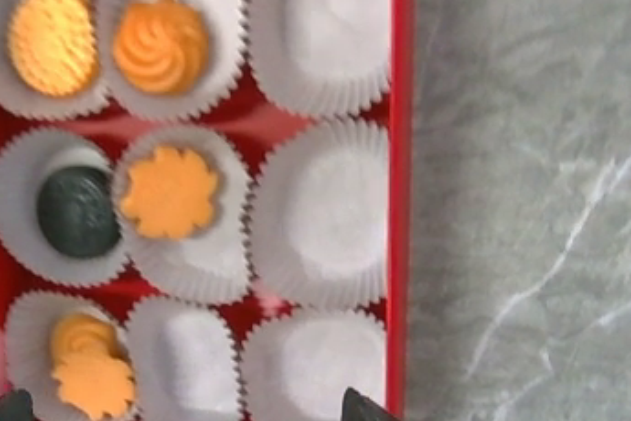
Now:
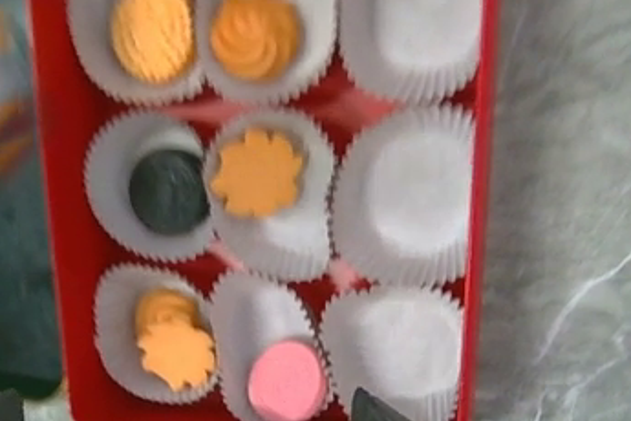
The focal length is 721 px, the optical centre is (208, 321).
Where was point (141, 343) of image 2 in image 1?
[56, 373]
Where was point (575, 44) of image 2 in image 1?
[490, 54]
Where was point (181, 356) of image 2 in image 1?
[99, 385]
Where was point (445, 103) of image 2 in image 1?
[361, 117]
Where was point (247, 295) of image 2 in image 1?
[165, 321]
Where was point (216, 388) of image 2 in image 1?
[137, 418]
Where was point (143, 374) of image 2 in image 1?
[60, 405]
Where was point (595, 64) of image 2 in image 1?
[511, 75]
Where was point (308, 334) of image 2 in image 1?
[230, 359]
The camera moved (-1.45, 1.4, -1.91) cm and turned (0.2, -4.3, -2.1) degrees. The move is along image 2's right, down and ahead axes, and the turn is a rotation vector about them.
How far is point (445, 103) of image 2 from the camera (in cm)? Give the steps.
In image 1: (361, 117)
Lens distortion: small
With the camera's turn undone = (361, 117) rotated by (-0.2, 4.3, 2.1) degrees = (426, 123)
Parallax in y = 123 - 103 = 20 px
Pixels from centre = 123 - 321 = -198 px
Depth = (focal length · move down - pixels from centre · move ahead) / parallax = (721 · 1.4 - (-198) · (-1.91)) / 20 = (1009.4 - 378.18) / 20 = 631.22 / 20 = 31.6 cm
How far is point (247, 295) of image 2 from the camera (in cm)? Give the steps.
In image 1: (165, 321)
Lens distortion: small
With the camera's turn undone = (165, 321) rotated by (-0.2, 4.3, 2.1) degrees = (219, 323)
Parallax in x = 219 - 247 = -28 px
Pixels from centre = 219 - 208 = 11 px
Depth = (focal length · move right - pixels from centre · move ahead) / parallax = (721 · (-1.45) - 11 · (-1.91)) / (-28) = (-1045.45 - (-21.01)) / (-28) = -1024.44 / (-28) = 36.6 cm
